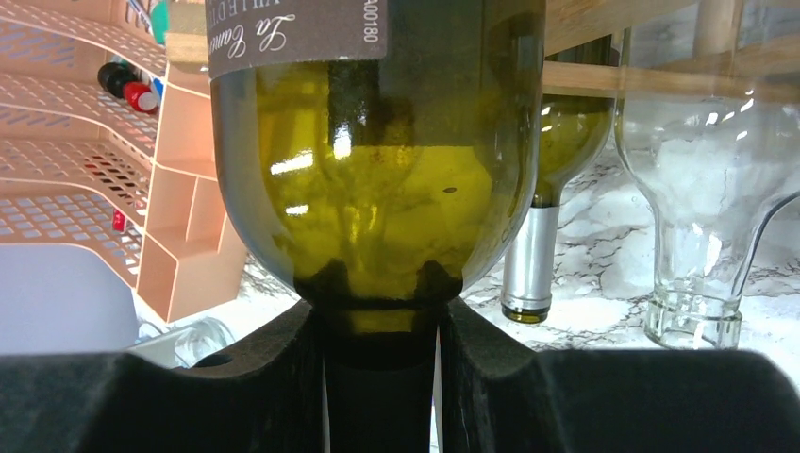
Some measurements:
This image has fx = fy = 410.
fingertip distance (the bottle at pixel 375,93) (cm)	8.7
